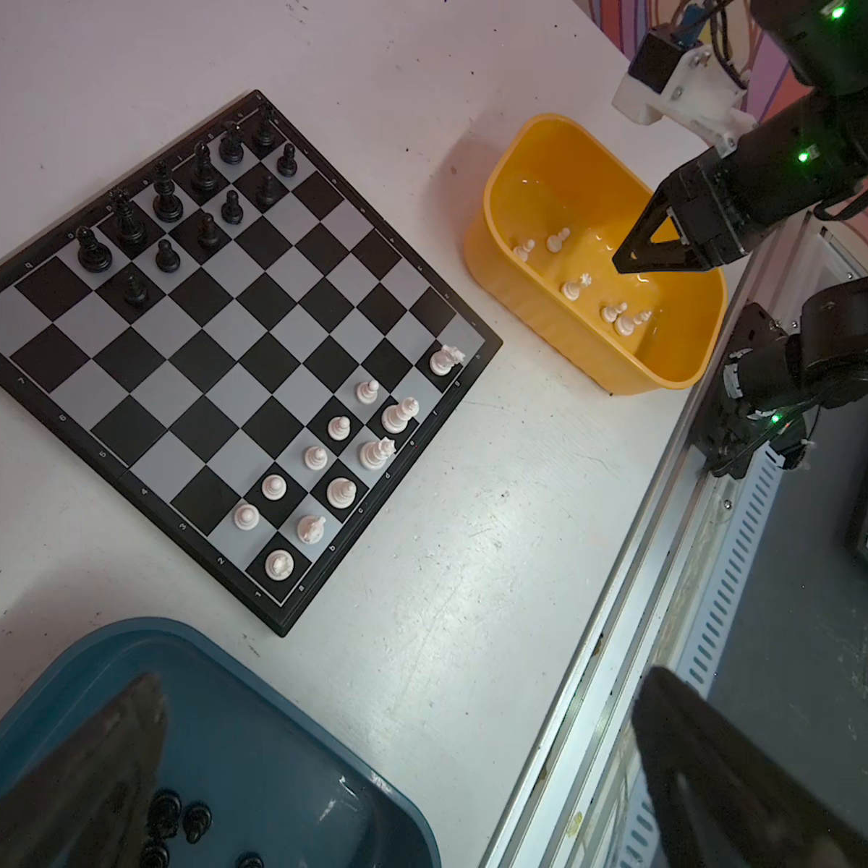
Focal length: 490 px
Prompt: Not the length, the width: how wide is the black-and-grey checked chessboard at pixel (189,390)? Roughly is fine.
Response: ~285 mm.

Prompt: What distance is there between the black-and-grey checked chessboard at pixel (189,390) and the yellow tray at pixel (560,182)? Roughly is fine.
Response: ~397 mm.

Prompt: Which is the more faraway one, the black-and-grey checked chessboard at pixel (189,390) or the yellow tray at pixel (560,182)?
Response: The yellow tray.

